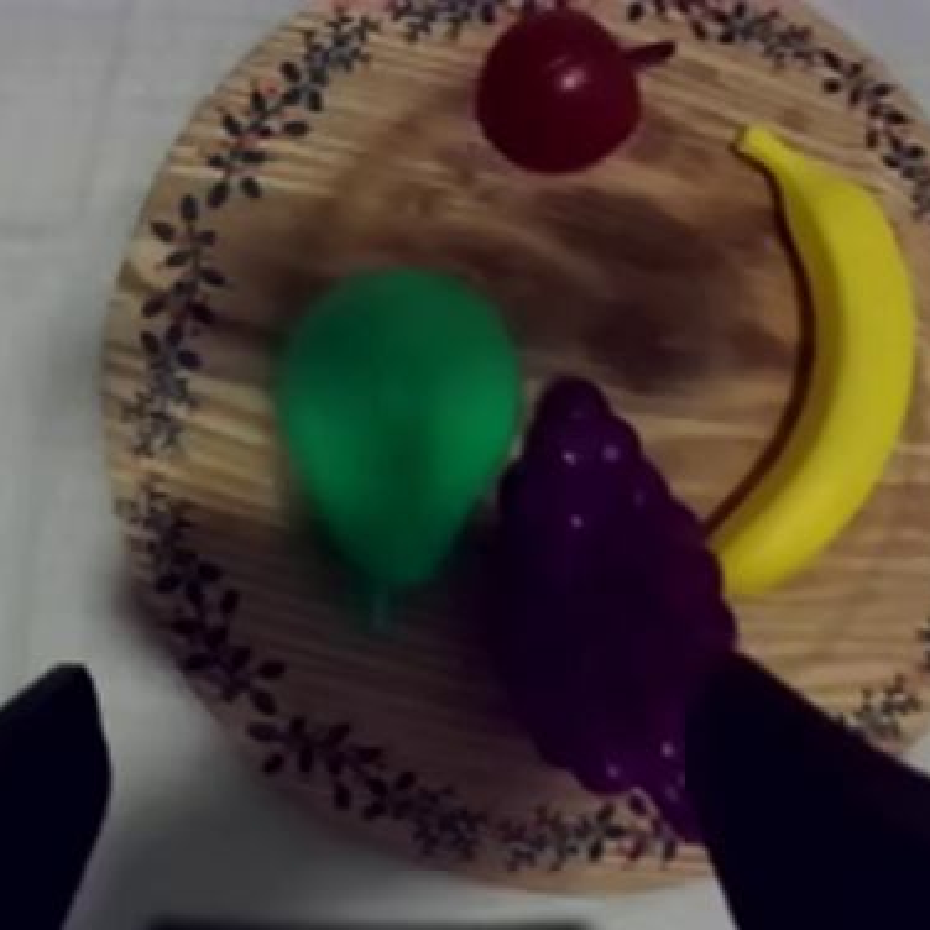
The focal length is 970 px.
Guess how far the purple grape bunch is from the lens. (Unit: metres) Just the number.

0.238

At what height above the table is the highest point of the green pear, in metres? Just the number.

0.051

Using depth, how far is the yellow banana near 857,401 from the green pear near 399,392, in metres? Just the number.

0.134

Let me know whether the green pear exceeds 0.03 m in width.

Yep.

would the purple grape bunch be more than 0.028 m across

Yep.

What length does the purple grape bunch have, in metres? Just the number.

0.099

